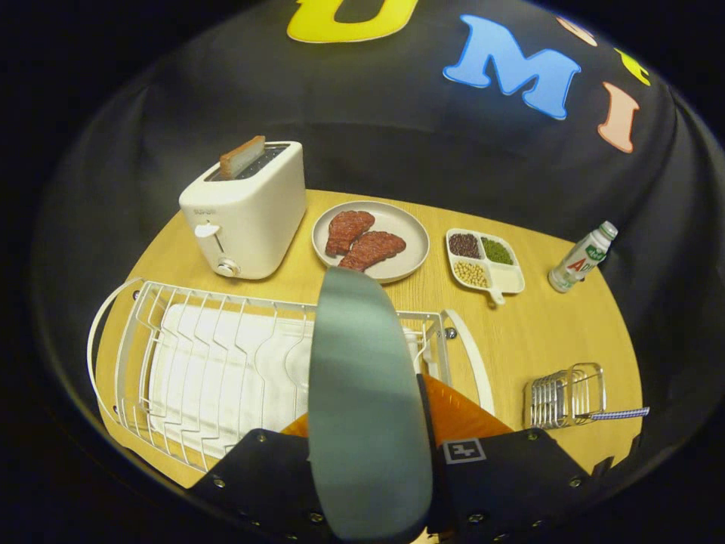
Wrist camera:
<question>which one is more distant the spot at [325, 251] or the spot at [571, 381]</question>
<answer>the spot at [325, 251]</answer>
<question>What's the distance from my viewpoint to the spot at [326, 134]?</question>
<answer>approx. 52.5 centimeters</answer>
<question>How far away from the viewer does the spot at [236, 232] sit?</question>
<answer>approx. 29.0 centimeters</answer>
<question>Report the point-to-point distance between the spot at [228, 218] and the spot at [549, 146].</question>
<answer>approx. 76.3 centimeters</answer>
